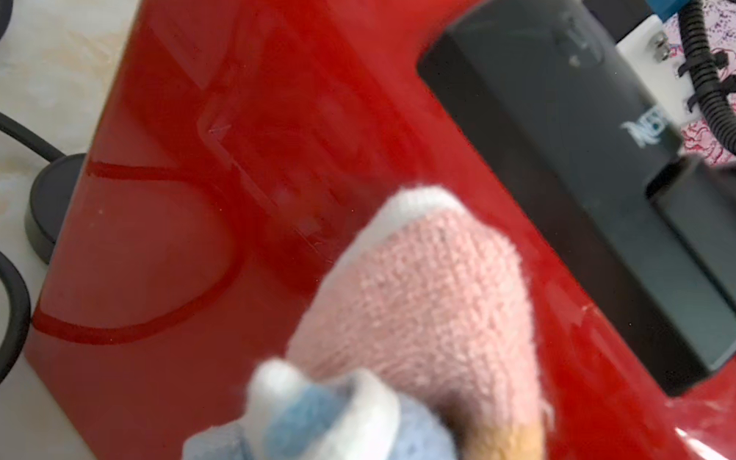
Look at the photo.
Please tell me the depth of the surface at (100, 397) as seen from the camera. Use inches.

Somewhere near 6.9 in.

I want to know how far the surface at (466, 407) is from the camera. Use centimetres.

Around 6.3 cm.

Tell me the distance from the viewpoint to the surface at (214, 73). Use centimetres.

The depth is 11.2 cm.

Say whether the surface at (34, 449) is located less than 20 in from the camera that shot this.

yes

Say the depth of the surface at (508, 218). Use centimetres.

It's 8.9 cm away.

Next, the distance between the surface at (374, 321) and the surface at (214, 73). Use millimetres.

Around 68 mm.

